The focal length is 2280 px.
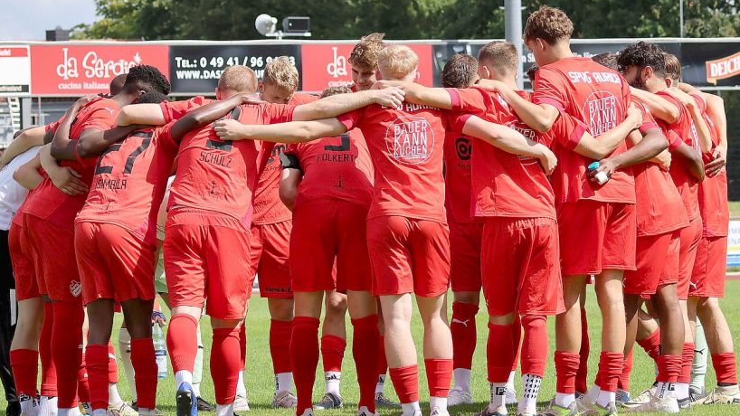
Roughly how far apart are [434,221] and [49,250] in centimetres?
262

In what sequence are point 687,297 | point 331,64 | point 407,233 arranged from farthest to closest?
1. point 331,64
2. point 687,297
3. point 407,233

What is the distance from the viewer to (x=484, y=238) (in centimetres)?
1399

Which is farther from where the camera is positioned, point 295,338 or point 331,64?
point 331,64

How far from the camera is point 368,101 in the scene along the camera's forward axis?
535 inches

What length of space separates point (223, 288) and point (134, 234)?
75cm

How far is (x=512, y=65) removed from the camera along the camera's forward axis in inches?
587

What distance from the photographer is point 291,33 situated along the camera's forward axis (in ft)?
189

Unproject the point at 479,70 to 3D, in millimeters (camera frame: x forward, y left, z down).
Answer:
(15277, -731, -925)

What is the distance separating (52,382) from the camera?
1519 centimetres

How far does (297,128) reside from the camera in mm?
13592

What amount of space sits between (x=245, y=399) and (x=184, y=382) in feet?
12.7

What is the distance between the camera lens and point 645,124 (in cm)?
1476

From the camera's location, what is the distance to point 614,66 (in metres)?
16.4

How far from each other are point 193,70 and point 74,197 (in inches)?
1609

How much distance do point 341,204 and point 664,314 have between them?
224 cm

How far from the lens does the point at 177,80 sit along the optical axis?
5552cm

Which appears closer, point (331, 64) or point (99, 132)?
point (99, 132)

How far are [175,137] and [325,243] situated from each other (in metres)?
1.28

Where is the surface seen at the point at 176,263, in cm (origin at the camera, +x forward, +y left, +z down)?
(1345, 114, 33)

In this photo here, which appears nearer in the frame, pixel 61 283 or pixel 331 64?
pixel 61 283

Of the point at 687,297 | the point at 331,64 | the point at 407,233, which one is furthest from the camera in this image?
the point at 331,64

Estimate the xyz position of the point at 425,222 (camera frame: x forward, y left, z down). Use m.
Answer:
(13.62, -0.33, 0.08)
